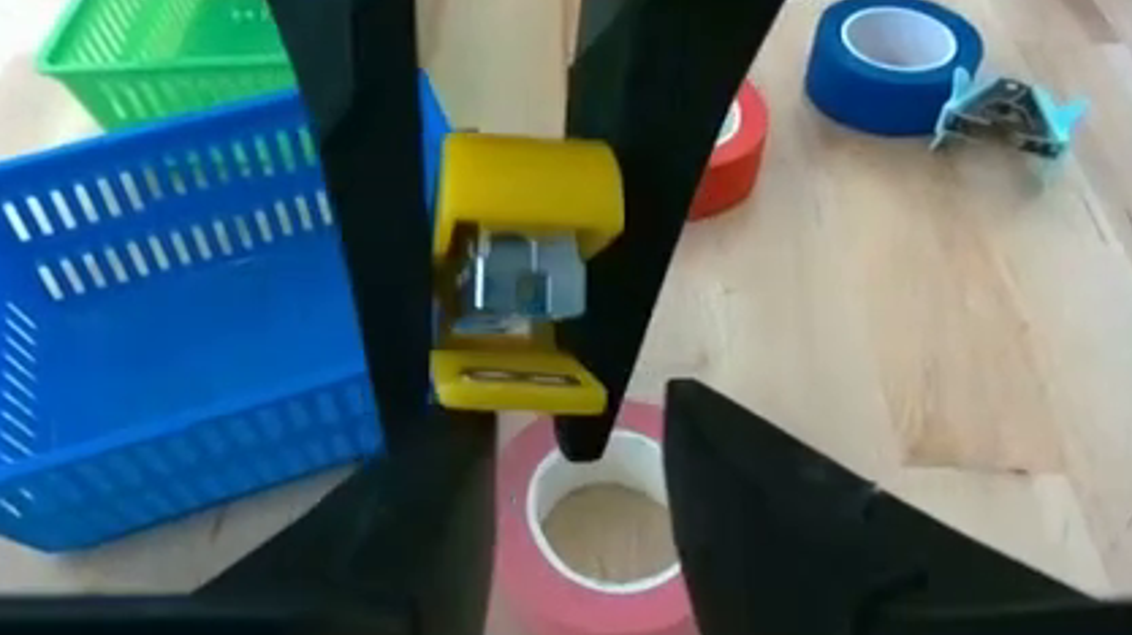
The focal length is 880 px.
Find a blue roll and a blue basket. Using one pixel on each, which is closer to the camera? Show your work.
Blue roll: pixel (894, 39), depth ≈ 34.9 cm
Blue basket: pixel (128, 370), depth ≈ 27.6 cm
Compare the depths: 27.6 < 34.9
Answer: blue basket
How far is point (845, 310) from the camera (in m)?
0.281
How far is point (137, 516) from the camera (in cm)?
23.0
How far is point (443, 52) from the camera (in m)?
0.392
